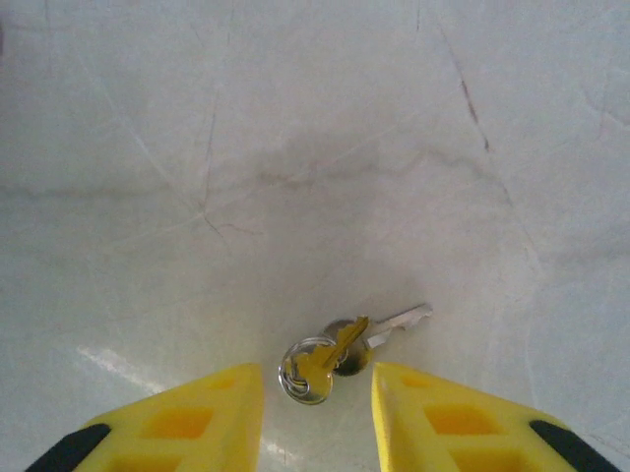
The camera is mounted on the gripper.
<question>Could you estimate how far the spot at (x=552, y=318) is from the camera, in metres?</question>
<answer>I'd say 0.098 m.</answer>
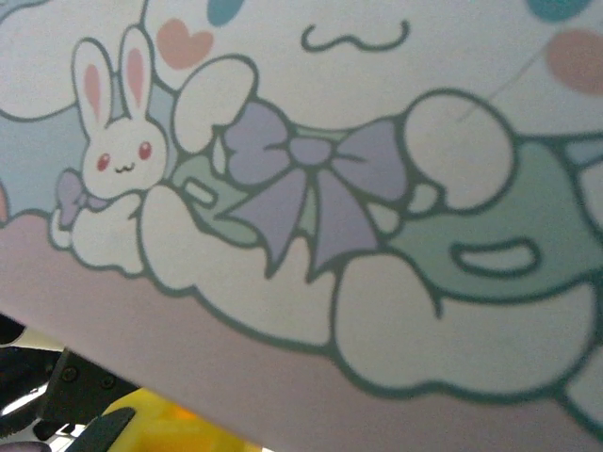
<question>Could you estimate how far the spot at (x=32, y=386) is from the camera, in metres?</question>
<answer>I'd say 0.147 m.</answer>
